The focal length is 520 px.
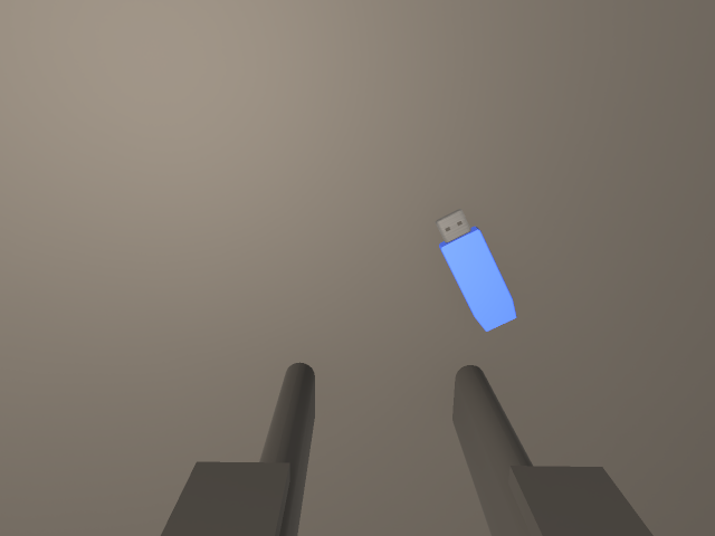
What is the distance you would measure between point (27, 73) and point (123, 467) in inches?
4.96

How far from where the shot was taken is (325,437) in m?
0.170

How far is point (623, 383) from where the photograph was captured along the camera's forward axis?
0.536 feet

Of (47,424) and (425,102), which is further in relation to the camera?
(47,424)

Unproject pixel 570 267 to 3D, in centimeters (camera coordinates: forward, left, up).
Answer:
(15.3, -6.3, 0.0)

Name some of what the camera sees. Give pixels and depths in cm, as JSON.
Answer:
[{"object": "plug", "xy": [475, 271], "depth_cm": 14.9}]

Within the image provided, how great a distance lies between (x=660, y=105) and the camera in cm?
14.1

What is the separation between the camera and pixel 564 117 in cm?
14.2

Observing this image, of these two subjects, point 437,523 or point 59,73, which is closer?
point 59,73

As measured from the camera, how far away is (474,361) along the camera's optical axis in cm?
16.2

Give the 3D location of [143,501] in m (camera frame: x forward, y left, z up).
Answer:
(0.178, 0.074, -0.081)

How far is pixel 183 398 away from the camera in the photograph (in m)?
0.167

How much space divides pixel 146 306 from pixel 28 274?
37mm

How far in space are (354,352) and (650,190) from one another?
0.323ft

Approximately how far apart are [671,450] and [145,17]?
0.676 feet

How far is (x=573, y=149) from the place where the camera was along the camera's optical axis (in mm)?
144

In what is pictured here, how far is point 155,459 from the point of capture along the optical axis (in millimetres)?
174
